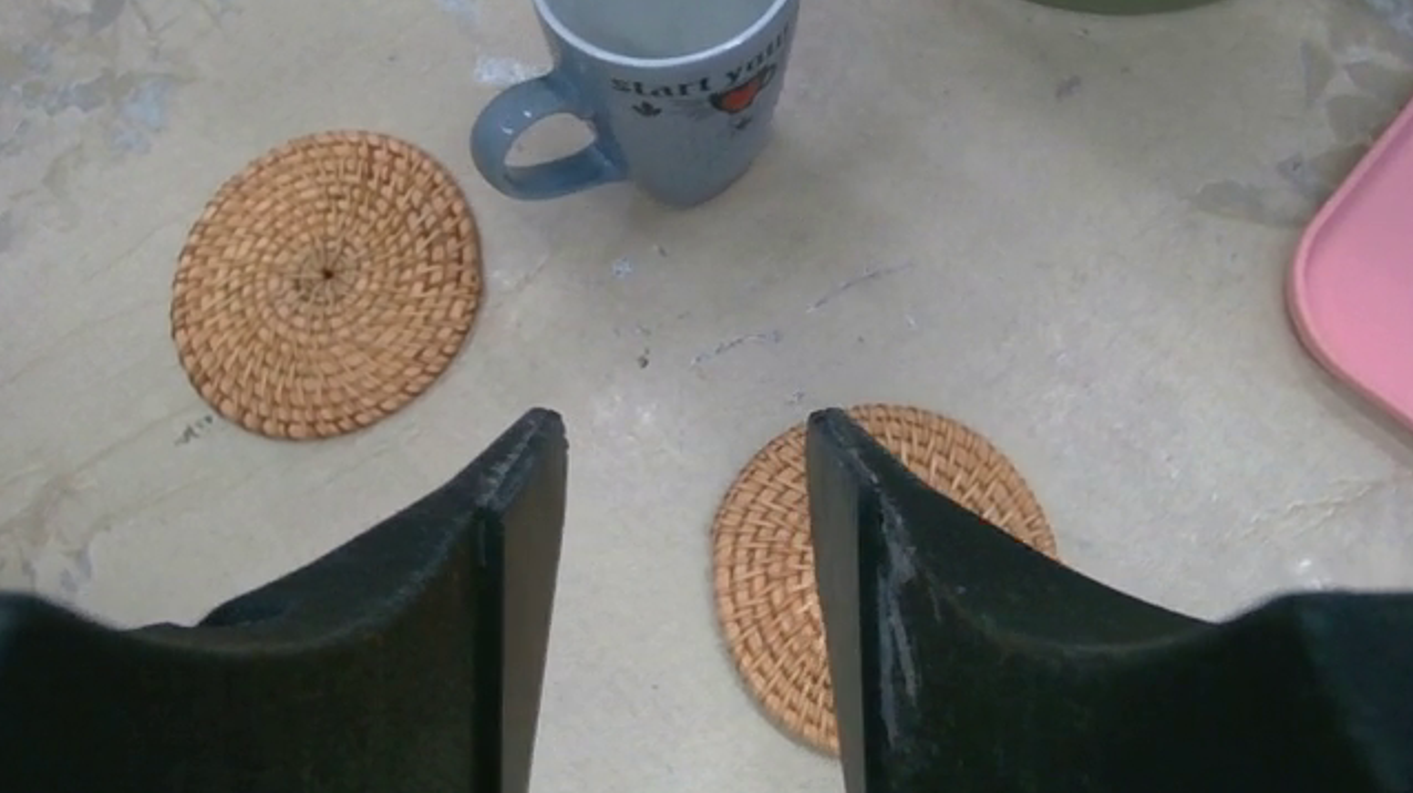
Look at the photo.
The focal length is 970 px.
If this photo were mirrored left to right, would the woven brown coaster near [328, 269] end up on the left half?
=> no
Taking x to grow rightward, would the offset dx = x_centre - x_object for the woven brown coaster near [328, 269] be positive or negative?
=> positive
